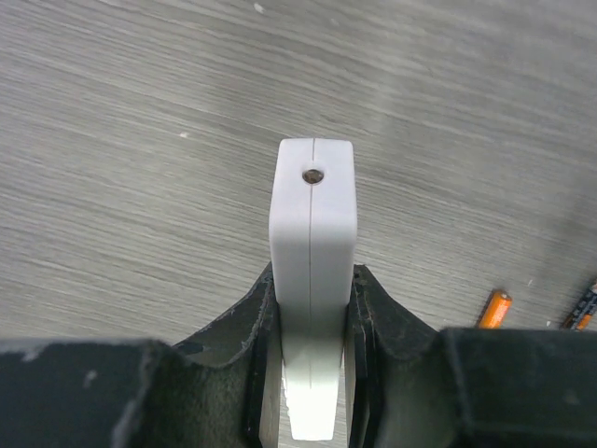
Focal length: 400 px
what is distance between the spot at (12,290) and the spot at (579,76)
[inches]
13.4in.

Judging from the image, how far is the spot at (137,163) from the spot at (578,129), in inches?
9.2in.

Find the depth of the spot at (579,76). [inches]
7.5in.

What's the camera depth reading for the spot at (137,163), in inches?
8.8in.

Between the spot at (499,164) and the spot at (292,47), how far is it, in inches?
4.8in.

